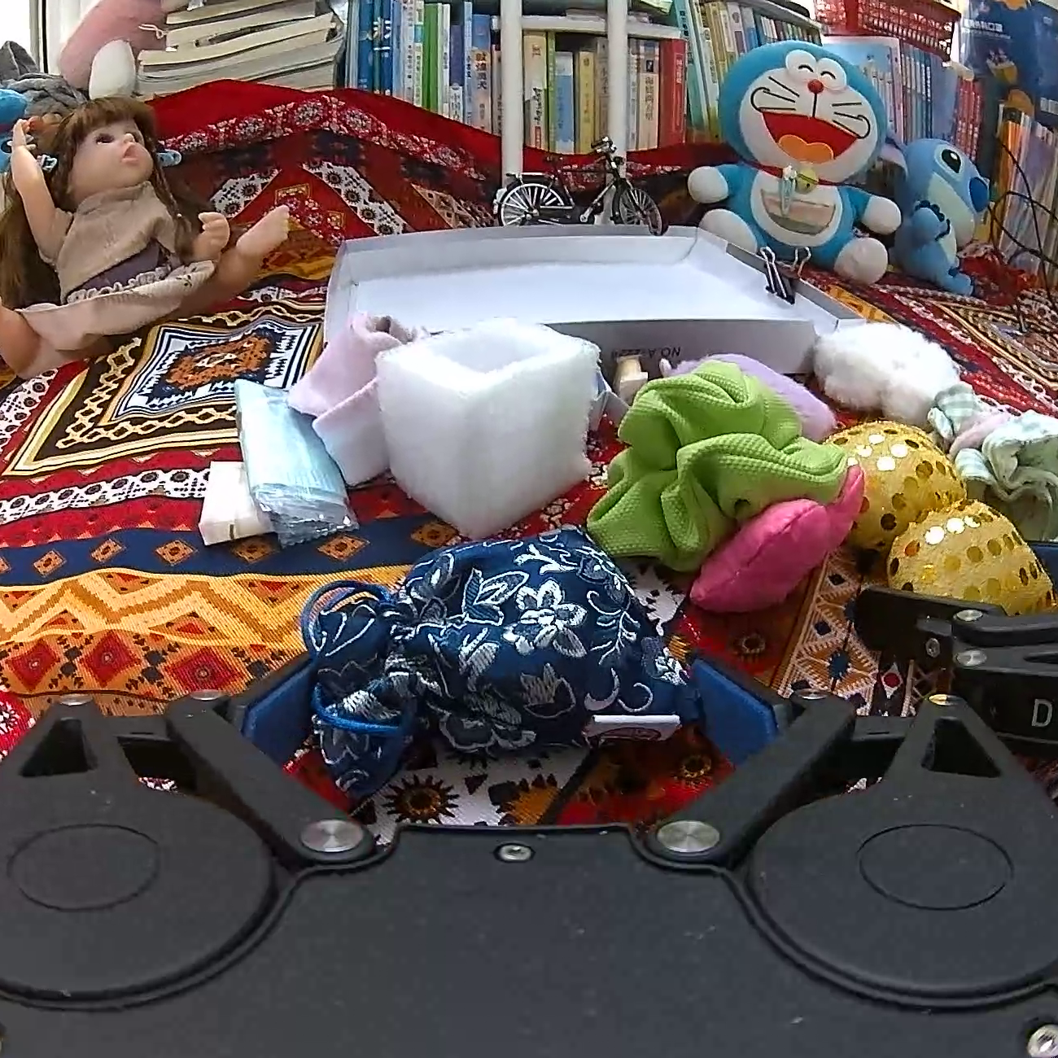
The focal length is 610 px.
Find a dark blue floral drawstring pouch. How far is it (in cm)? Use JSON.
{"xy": [500, 643], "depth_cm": 12.9}
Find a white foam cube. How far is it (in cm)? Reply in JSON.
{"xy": [486, 423], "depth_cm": 18.3}
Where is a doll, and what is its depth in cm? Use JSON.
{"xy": [111, 245], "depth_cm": 32.2}
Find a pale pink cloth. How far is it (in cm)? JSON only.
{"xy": [356, 390], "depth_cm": 21.8}
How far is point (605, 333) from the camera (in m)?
0.269
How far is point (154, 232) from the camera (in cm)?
34.2
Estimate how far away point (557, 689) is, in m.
0.128
